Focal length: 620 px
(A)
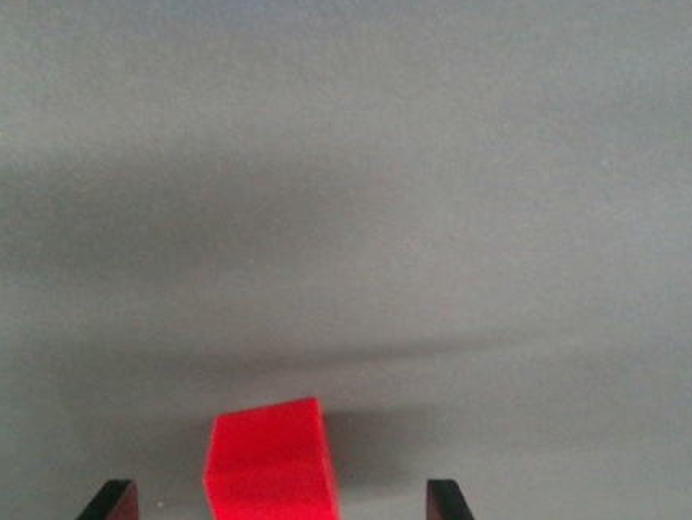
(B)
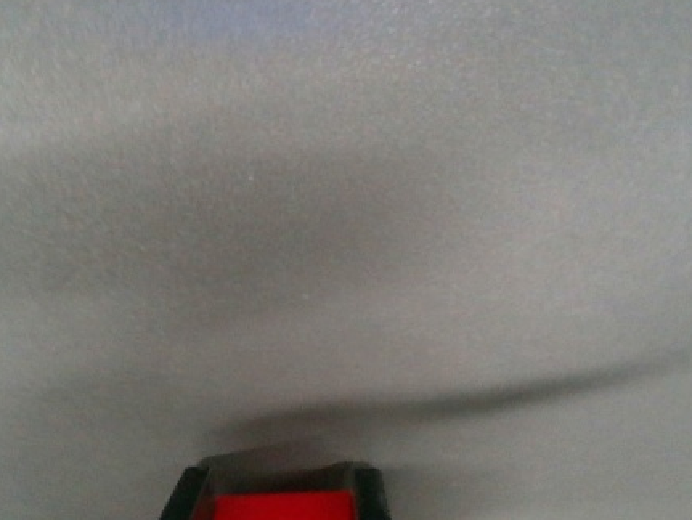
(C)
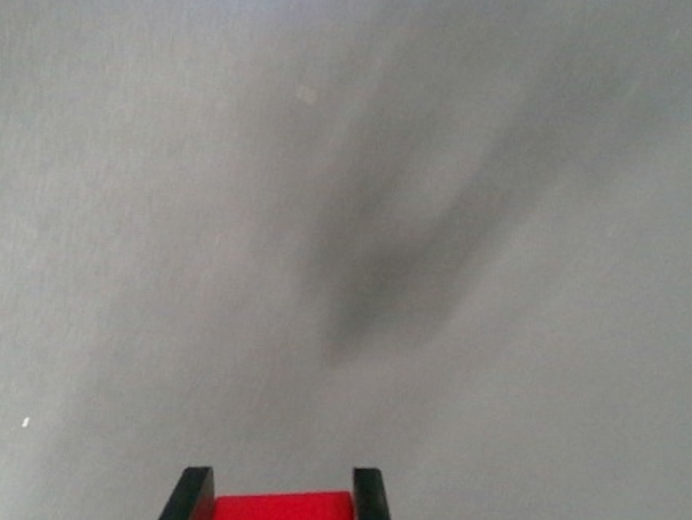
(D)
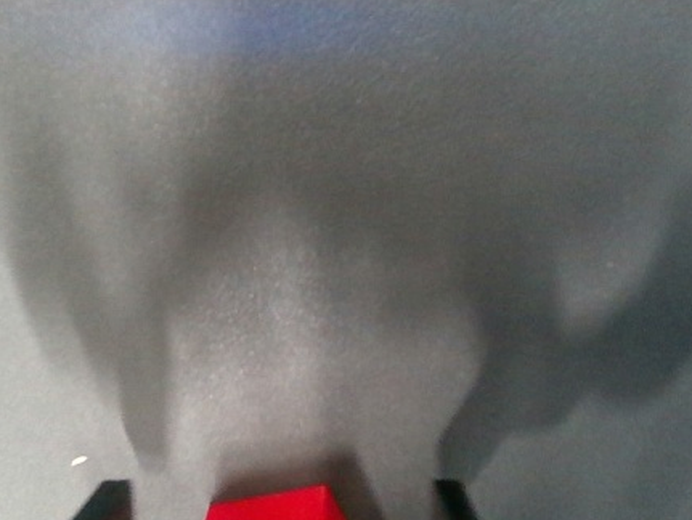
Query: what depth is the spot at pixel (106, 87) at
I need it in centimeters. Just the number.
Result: 10.6
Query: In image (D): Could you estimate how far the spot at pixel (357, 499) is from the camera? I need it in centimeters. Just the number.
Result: 15.7
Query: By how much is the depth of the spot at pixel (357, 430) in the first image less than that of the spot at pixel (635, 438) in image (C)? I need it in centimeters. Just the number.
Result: 5.9
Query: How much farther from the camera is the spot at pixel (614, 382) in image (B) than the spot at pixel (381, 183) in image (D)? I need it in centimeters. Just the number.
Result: 3.5
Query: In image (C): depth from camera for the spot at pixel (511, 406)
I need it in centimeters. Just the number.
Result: 24.4
